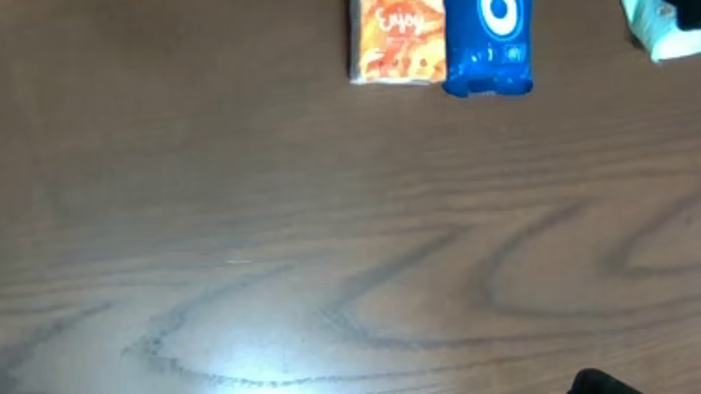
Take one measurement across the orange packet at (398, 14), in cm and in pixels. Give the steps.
Real span ~ 5.5 cm
Endpoints: (352, 16), (445, 14)
Span in the image = sqrt((445 - 352)**2 + (16 - 14)**2) = 93 px
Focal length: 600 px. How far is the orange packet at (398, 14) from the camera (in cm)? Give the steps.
Depth = focal length * real span / span in the image = 600 * 5.5 / 93 = 35.5 cm
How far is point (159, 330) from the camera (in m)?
0.36
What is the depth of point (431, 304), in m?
0.38
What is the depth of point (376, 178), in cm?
37.3
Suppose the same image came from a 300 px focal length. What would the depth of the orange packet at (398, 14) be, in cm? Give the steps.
Depth = focal length * real span / span in the image = 300 * 5.5 / 93 = 17.7 cm
